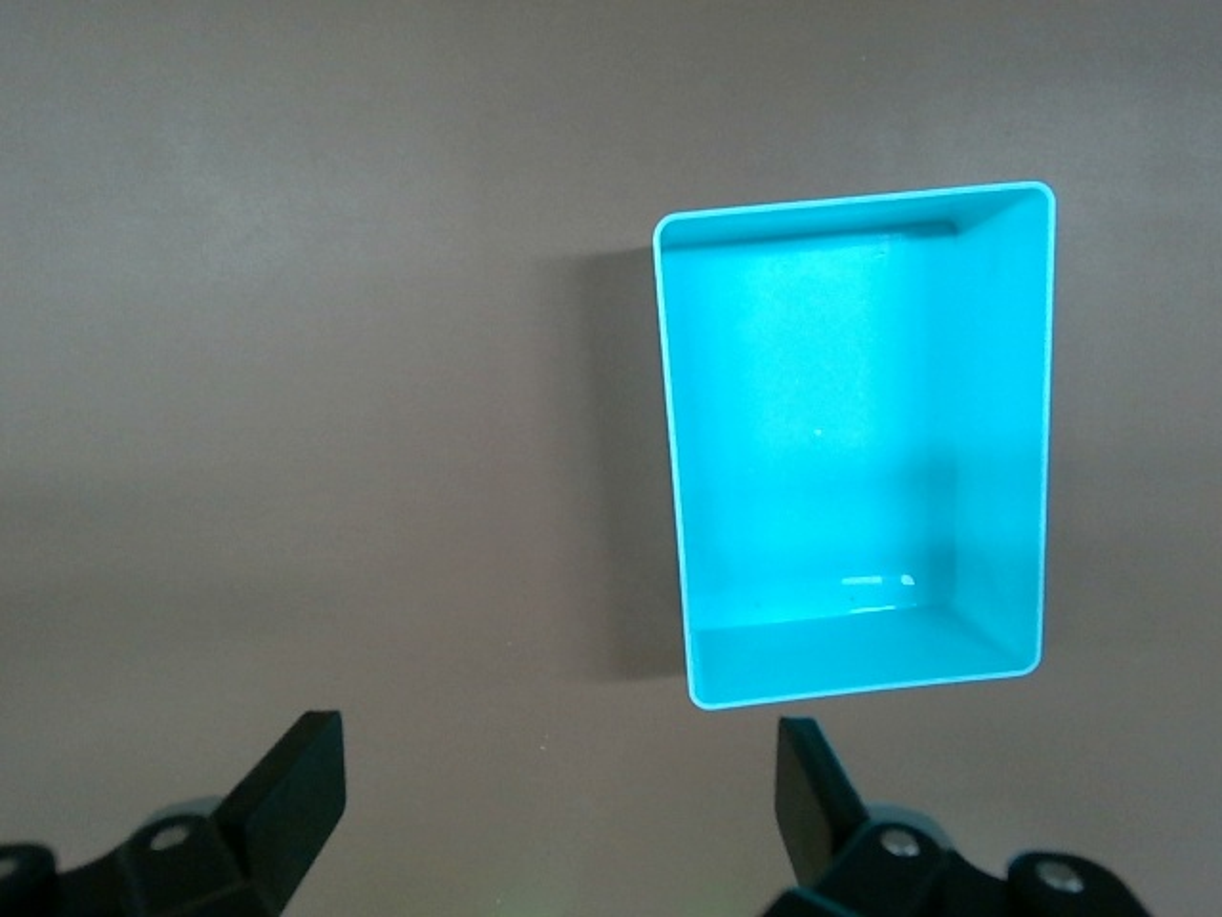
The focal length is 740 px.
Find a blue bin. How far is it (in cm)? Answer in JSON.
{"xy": [860, 342], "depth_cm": 55.1}
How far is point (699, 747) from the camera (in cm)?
61.5
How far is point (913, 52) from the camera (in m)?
0.51
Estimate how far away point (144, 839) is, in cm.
10.4
